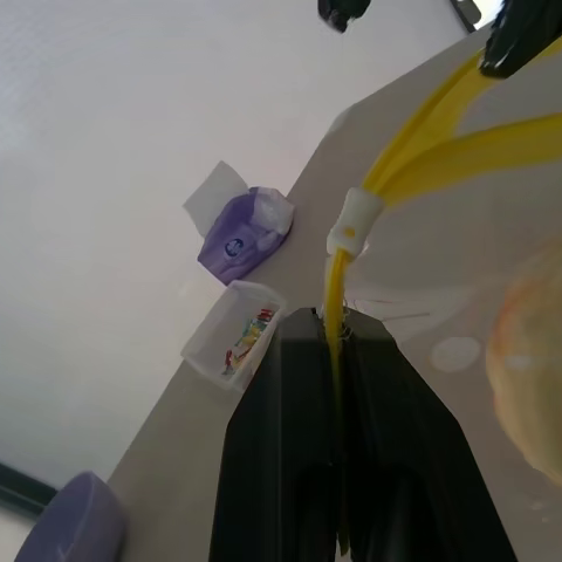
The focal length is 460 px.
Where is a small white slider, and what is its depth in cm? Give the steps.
Position in the image: (362, 210)
Endpoints: (344, 248), (369, 192)
Apparent size = √((369 − 344)² + (248 − 192)²) = 61 px
Real size ≈ 1.1 cm
Distance from the camera = focal length × real size / apparent size = 460 × 1.1 / 61 = 8.3 cm
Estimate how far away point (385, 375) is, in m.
0.069
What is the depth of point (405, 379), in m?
0.068
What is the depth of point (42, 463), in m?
0.754
